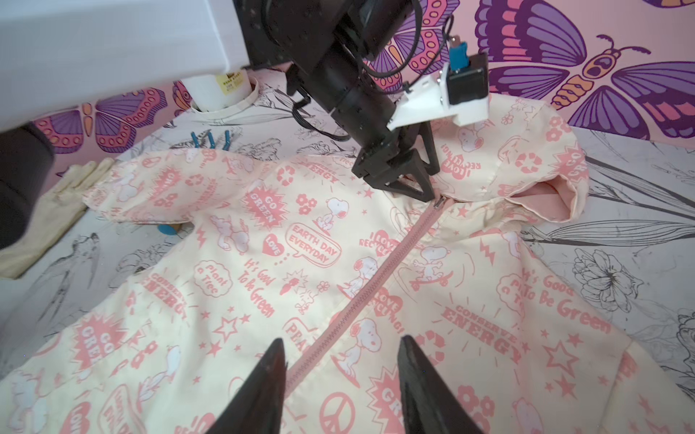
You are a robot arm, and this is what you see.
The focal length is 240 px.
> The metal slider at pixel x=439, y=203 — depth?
31.1 centimetres
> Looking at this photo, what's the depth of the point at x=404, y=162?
26.0 centimetres
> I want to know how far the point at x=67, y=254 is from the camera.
38.4 centimetres
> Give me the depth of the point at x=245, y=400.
6.5 centimetres
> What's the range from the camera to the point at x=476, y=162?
33.0 centimetres
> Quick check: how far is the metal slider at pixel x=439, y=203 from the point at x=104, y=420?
41.9 centimetres
